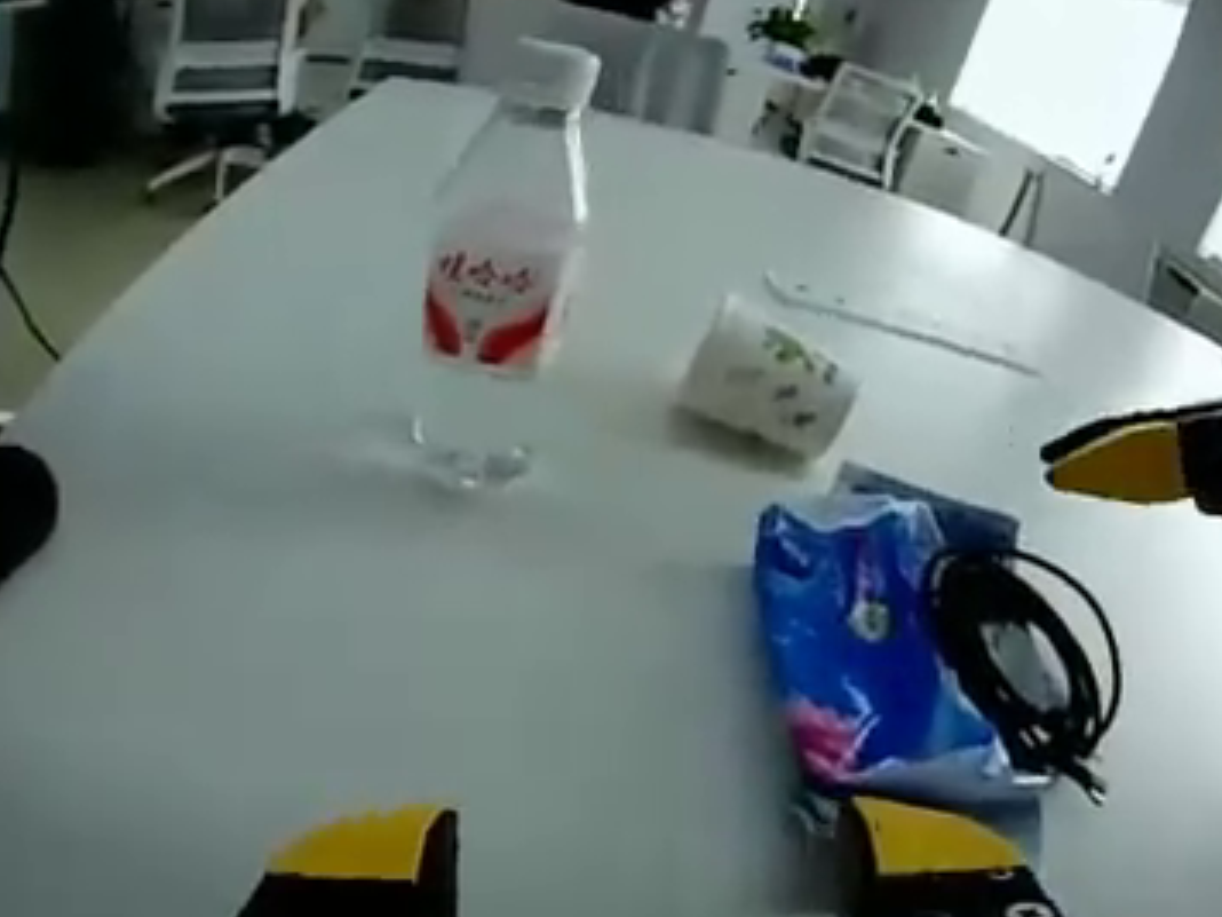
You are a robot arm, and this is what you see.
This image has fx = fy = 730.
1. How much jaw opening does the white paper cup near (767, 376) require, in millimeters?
around 56 mm
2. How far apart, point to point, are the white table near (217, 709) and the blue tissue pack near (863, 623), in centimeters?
around 23.0 cm
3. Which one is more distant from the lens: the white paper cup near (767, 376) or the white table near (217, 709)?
the white paper cup
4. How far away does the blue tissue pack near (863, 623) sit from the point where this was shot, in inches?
around 10.6 in
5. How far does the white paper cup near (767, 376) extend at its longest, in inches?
around 3.1 in
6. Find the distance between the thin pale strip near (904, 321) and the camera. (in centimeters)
around 59.5 cm
